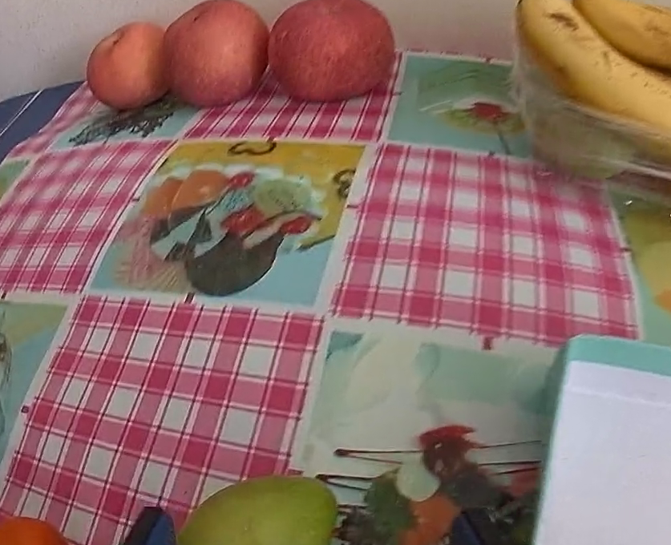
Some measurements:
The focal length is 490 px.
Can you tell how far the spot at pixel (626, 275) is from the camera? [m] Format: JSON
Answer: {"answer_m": 0.187}
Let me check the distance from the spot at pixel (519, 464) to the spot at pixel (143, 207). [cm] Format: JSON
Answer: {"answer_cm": 21.7}
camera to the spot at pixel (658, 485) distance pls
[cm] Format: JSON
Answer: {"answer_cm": 12.9}
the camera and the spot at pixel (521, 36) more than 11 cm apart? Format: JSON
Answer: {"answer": true}
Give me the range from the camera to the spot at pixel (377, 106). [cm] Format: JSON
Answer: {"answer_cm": 29.8}
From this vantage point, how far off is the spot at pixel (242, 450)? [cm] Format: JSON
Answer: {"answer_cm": 16.1}
